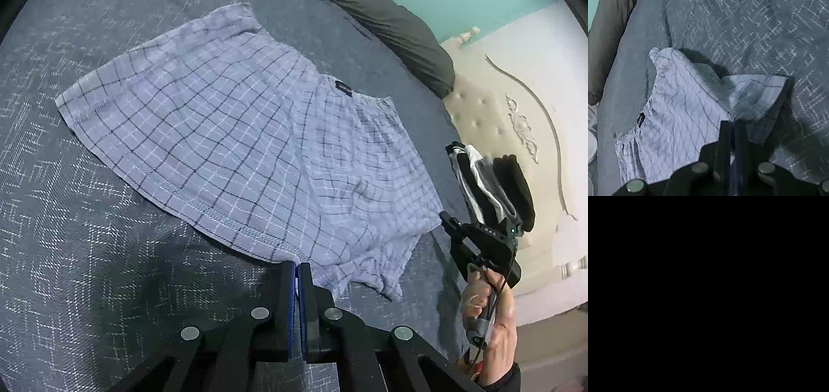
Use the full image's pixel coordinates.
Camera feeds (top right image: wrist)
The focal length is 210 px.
> What's the distance from my viewpoint to the spot at pixel (620, 63)? Use a full sentence.
The camera sees the spot at pixel (620, 63) at a depth of 766 mm.
> Depth to the spot at pixel (599, 182), please. Tell me briefly.
The depth of the spot at pixel (599, 182) is 946 mm.
> Order the spot at pixel (695, 170) and the spot at pixel (813, 77) by distance to the camera: which is closest? Use a full sentence.
In the comparison between the spot at pixel (695, 170) and the spot at pixel (813, 77), the closer to the camera is the spot at pixel (695, 170).
